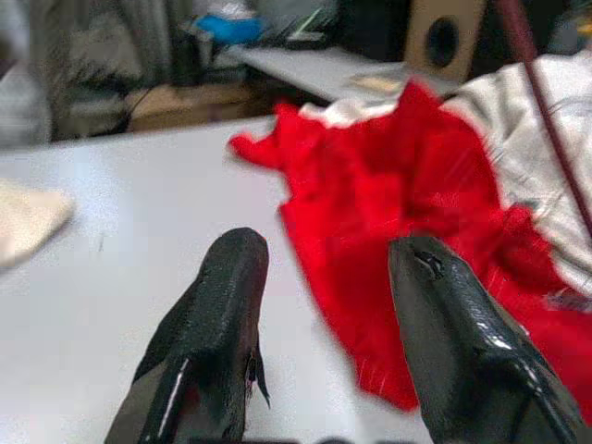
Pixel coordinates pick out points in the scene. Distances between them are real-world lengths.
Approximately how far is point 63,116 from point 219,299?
1228mm

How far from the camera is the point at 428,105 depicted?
356 mm

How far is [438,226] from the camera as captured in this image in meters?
0.296

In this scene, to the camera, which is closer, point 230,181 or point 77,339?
point 77,339

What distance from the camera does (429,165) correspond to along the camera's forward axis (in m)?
0.334

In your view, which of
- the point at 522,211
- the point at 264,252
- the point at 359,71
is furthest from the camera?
the point at 359,71

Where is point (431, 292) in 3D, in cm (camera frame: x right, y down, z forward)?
(2.5, 1.4, 7.2)

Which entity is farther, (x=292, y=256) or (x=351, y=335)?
(x=292, y=256)

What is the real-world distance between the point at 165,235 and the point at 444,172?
25.8 centimetres

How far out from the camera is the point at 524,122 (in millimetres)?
378

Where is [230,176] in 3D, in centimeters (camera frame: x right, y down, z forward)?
(-8.2, -5.5, 45.6)

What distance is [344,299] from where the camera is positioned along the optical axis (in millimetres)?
263

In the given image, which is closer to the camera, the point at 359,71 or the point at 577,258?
the point at 577,258

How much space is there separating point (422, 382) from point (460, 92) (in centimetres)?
42.1

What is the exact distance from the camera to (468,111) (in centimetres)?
40.2

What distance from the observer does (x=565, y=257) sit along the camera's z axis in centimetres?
31.5

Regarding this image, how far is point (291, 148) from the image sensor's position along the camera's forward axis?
0.493 m

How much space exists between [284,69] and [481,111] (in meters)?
0.643

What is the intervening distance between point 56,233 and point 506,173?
423 millimetres

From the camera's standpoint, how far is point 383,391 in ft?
0.705

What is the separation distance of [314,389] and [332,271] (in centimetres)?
8.9

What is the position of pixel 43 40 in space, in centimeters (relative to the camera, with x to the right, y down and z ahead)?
(-67.8, -48.4, 100.4)

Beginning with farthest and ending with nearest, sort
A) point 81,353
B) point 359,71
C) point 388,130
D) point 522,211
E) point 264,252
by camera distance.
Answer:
point 359,71
point 388,130
point 522,211
point 81,353
point 264,252
